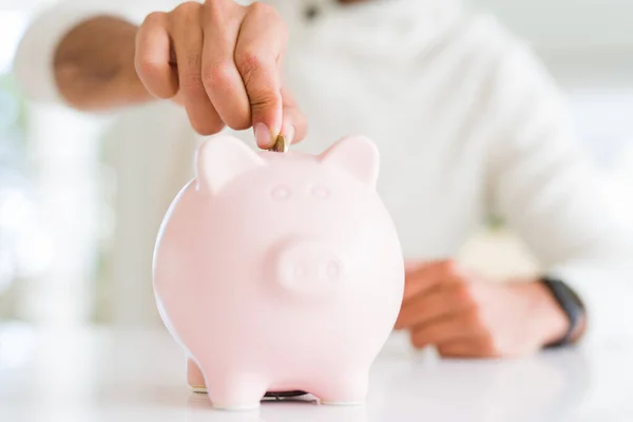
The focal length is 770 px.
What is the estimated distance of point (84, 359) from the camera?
34.0 inches

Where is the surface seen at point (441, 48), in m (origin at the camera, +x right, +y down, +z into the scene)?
(0.24, -0.32, 1.50)

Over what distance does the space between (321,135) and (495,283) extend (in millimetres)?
480

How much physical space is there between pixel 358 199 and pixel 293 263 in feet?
0.25

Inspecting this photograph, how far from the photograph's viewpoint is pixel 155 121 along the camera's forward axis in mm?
1566

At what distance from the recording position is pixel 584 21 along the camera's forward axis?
2420 millimetres

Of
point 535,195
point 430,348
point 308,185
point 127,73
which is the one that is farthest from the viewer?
point 535,195

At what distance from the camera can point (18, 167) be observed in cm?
319

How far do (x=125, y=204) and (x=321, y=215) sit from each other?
46.4 inches

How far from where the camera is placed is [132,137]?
5.31 feet

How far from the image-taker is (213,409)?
1.78 feet

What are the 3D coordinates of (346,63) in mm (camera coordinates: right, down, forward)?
(57, -278, 1461)

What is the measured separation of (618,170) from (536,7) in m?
0.57

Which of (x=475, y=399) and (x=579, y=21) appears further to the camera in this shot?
(x=579, y=21)

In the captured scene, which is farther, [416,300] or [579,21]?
[579,21]

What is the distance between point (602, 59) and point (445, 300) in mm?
1846

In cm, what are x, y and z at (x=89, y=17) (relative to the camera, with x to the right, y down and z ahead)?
(-34, -29, 114)

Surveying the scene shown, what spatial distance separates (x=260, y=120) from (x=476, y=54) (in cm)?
100

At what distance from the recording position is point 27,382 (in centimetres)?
69

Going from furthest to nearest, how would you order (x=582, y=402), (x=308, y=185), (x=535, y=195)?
(x=535, y=195), (x=582, y=402), (x=308, y=185)

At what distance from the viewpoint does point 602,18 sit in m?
2.39

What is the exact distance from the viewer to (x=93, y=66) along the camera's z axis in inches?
41.1

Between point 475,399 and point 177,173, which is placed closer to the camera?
point 475,399
